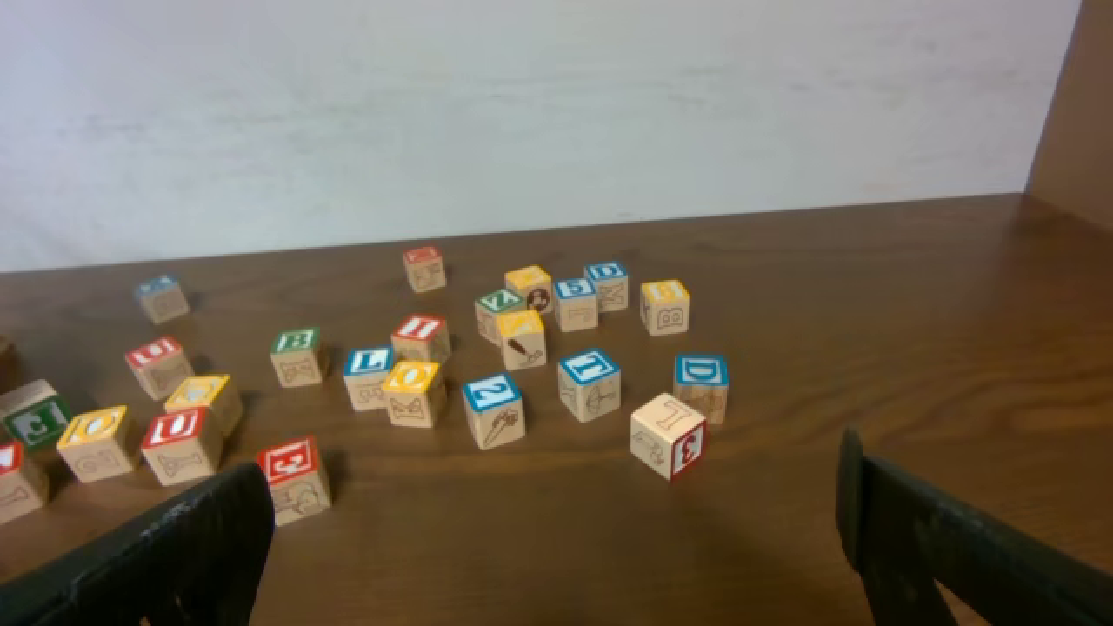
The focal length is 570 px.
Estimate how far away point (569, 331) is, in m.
0.443
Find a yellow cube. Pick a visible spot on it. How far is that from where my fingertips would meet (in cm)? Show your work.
Where the fingertips would meet: at (550, 517), depth ≈ 9.5 cm
Yellow cube: at (96, 440), depth ≈ 32.2 cm
Ahead = object depth - fingertip depth = 32.2 - 9.5 = 22.7 cm
Right of the fingertips ≈ -26.2 cm
Down from the fingertips ≈ 4.0 cm
Straight-line distance = sqrt(ahead^2 + right^2 + down^2) = sqrt(22.7^2 + (-26.2)^2 + 4.0^2) = 34.9 cm
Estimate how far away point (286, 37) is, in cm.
51.3
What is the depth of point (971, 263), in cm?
49.5
